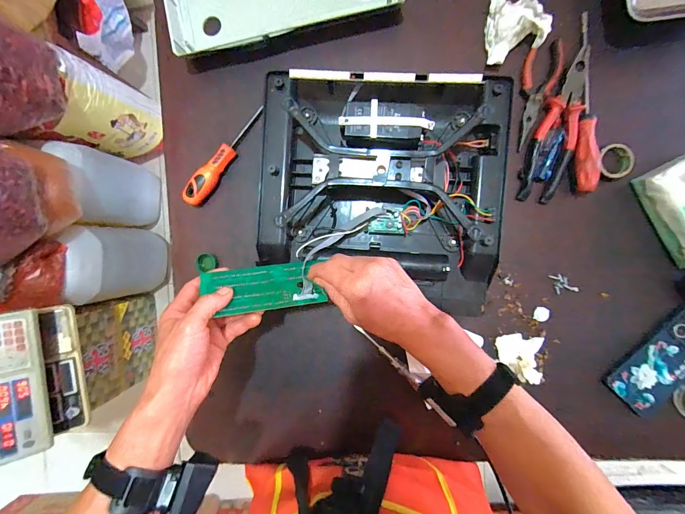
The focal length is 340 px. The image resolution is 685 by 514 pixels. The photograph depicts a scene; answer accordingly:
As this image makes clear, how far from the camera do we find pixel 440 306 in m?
0.494

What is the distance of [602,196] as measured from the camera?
480mm

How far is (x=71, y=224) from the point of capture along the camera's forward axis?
906mm

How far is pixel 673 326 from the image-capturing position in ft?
1.564

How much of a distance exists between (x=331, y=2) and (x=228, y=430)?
687mm

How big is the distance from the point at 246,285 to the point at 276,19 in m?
0.430

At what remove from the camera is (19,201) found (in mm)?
741

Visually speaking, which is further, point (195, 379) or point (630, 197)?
point (630, 197)

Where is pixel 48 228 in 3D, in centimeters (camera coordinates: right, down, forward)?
(-74.0, -7.0, 84.6)

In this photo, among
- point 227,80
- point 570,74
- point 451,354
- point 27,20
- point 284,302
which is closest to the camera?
point 451,354

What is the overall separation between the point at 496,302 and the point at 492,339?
0.056 m

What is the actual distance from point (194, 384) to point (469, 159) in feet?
1.465

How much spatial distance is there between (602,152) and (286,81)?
45.5 cm

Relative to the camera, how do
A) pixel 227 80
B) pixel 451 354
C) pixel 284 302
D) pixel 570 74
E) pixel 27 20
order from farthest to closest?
pixel 27 20 → pixel 227 80 → pixel 570 74 → pixel 284 302 → pixel 451 354

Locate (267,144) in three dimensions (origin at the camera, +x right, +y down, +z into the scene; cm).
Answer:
(-10.8, -16.1, 48.2)

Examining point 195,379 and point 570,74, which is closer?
point 195,379

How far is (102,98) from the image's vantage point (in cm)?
97.9

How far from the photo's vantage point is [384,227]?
47.2 cm

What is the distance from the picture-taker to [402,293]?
357 mm

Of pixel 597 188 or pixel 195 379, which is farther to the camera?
pixel 597 188

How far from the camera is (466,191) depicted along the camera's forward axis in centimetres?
47.3

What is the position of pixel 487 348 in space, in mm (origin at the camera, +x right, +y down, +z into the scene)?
(216, 136, 501)

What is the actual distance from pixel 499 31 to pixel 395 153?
249 millimetres
